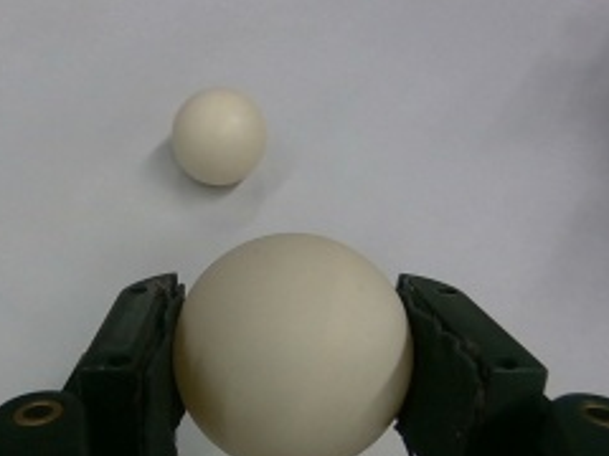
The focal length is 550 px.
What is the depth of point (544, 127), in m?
0.272
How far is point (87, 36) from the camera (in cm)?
28.4
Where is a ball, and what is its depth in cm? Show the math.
Location: (219, 125)
Edges: (218, 89), (218, 183)
Apparent size = 183 - 89 = 94 px
Actual size ~ 3.7 cm
Depth = focal length * actual size / apparent size = 550 * 3.7 / 94 = 21.6 cm
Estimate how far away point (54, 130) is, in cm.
25.8
